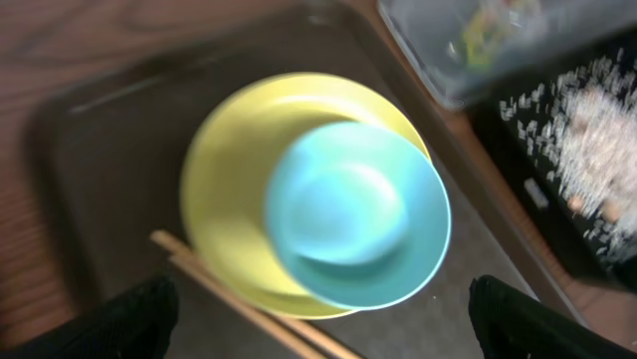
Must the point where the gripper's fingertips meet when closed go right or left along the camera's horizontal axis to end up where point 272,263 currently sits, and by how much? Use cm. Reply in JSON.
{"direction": "left", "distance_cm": 3.4}

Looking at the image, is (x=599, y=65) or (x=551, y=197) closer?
(x=551, y=197)

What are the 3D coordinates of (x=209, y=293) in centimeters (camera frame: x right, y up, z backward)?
(-7.8, -8.0, -22.6)

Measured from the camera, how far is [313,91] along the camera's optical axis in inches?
10.36

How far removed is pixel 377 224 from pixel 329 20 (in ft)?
0.66

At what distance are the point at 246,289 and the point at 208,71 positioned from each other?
0.612ft

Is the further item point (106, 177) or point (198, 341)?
point (106, 177)

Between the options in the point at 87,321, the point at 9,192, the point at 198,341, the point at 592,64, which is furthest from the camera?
the point at 592,64

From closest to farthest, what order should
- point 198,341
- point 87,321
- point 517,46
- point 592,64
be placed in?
point 87,321
point 198,341
point 517,46
point 592,64

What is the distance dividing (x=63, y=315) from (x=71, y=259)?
37 millimetres

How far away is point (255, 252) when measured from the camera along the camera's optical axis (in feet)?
0.76

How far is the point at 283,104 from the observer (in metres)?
0.26

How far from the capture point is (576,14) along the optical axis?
0.26 metres

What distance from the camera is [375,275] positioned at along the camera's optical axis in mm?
221

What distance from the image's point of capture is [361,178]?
9.97 inches

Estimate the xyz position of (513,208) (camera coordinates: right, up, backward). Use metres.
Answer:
(0.158, -0.024, -0.264)

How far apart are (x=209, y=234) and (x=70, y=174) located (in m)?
0.12

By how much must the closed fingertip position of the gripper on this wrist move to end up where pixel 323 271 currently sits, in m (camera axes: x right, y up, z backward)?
(0.003, -0.031, -0.132)

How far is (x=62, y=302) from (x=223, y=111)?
0.17m

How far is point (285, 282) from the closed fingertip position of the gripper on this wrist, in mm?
142

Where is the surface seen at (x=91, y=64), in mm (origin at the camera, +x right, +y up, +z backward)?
(-198, 99, -275)

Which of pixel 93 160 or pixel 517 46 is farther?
pixel 517 46

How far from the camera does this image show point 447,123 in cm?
28.7

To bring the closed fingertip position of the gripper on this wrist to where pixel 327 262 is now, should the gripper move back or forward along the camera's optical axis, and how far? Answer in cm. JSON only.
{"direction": "forward", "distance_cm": 14.2}

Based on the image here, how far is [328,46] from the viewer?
30.1cm

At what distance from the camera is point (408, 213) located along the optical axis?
23.3 cm

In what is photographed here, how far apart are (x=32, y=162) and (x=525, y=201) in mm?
381
